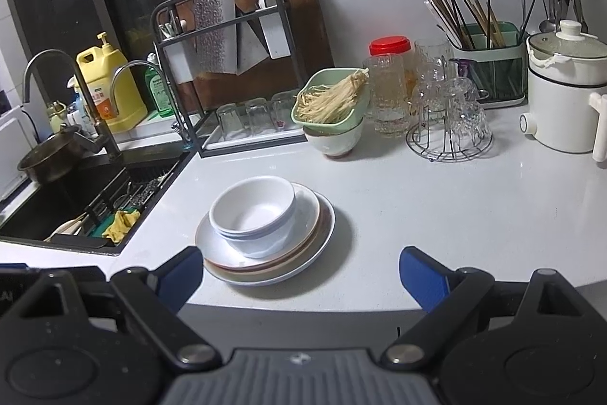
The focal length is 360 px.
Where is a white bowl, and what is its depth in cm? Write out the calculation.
Position in the image: (337, 145)
Edge pixels: (309, 143), (359, 139)
Size in the image = sqrt((359 - 309)^2 + (143 - 139)^2) = 50 px
Physical size ≈ 9.1 cm
Distance = focal length * physical size / size in the image = 360 * 9.1 / 50 = 65.5 cm
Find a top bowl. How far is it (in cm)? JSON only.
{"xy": [254, 206], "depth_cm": 51.8}
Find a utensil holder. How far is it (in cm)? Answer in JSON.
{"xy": [500, 72], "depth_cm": 64.9}
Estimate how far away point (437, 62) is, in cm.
65.1
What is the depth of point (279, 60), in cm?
77.0
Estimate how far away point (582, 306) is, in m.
0.06
